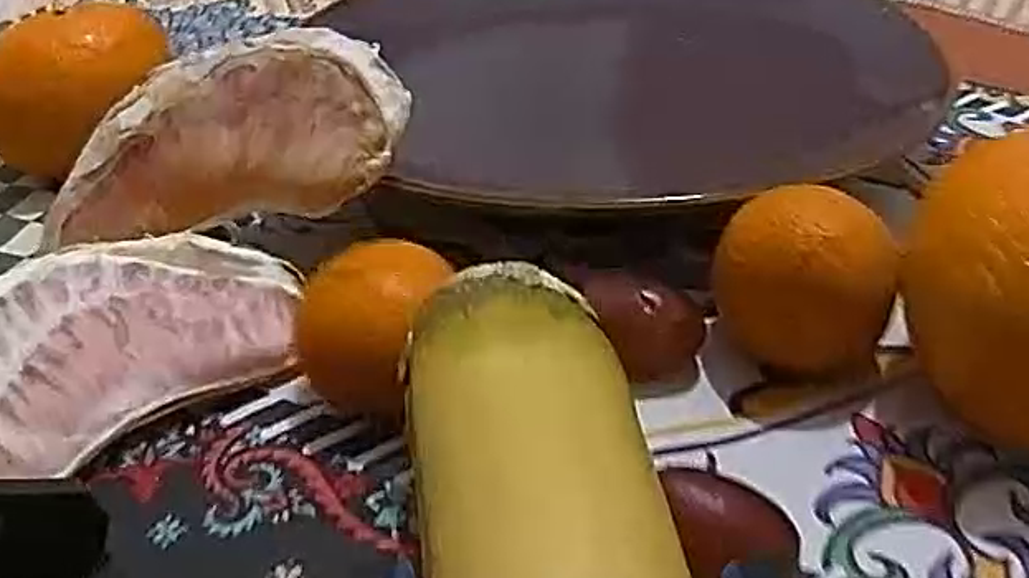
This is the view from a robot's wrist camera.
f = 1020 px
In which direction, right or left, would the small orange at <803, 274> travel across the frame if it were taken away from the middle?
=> right
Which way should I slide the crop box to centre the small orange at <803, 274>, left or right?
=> right
